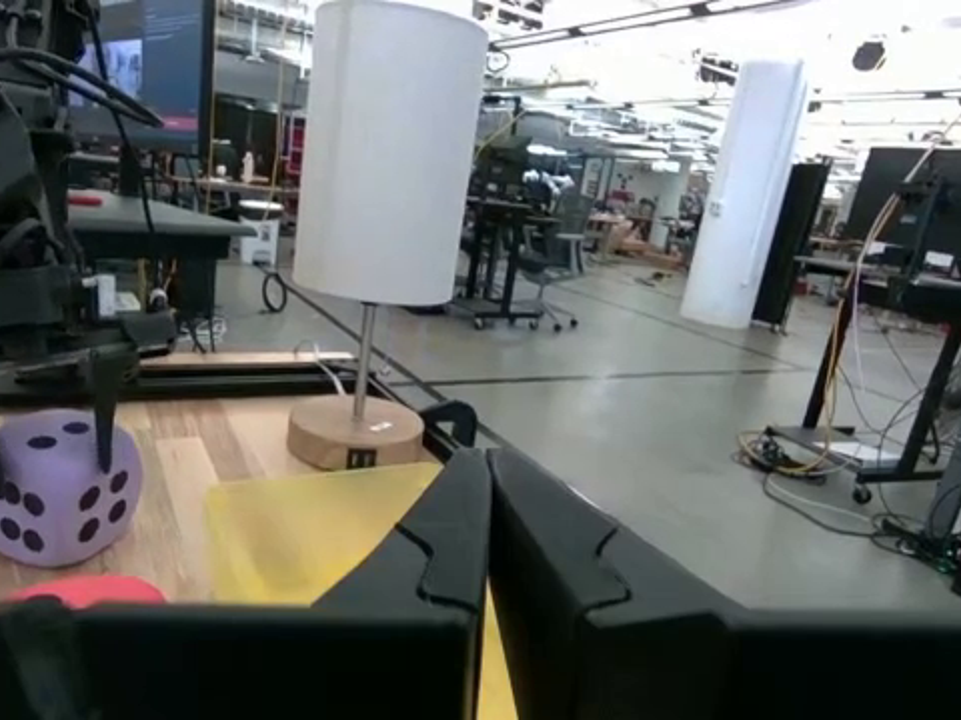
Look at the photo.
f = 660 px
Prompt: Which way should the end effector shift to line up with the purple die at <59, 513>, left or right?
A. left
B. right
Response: A. left

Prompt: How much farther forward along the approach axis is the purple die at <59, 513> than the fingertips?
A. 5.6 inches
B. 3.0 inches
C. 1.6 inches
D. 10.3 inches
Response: D. 10.3 inches

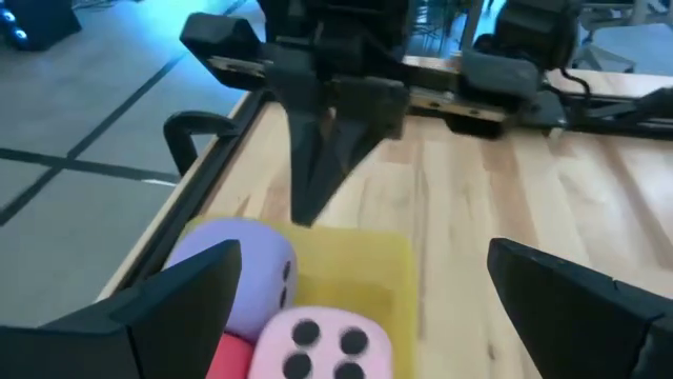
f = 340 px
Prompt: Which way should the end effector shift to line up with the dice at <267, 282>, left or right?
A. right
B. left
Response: B. left

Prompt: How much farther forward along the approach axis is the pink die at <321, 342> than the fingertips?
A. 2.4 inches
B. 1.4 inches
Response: A. 2.4 inches

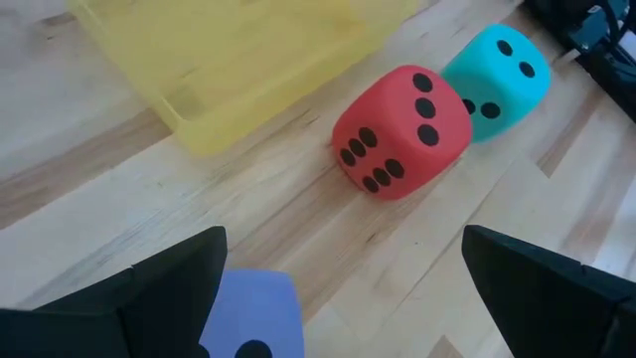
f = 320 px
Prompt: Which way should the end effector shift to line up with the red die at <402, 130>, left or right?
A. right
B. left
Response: A. right

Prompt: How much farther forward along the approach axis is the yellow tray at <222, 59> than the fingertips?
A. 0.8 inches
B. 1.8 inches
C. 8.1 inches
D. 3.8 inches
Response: C. 8.1 inches

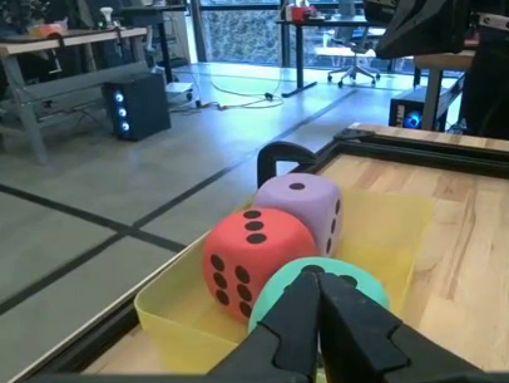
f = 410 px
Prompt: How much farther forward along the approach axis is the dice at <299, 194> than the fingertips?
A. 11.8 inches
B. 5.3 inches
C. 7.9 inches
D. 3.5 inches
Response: A. 11.8 inches

